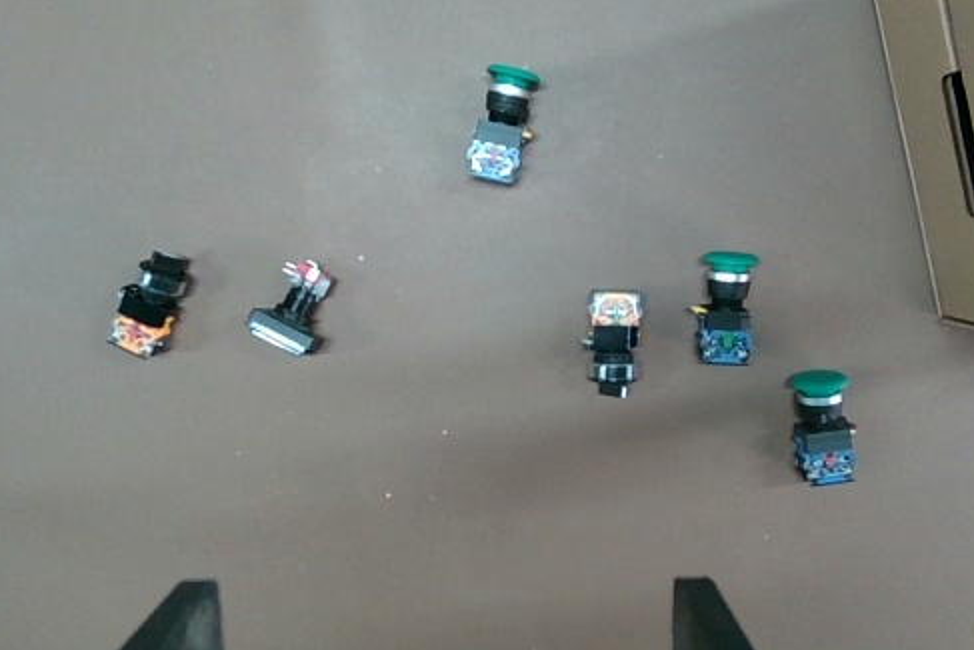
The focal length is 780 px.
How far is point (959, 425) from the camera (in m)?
0.565
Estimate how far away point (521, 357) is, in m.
0.580
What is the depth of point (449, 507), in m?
0.598
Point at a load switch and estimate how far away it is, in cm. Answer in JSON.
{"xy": [295, 311], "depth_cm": 56.5}
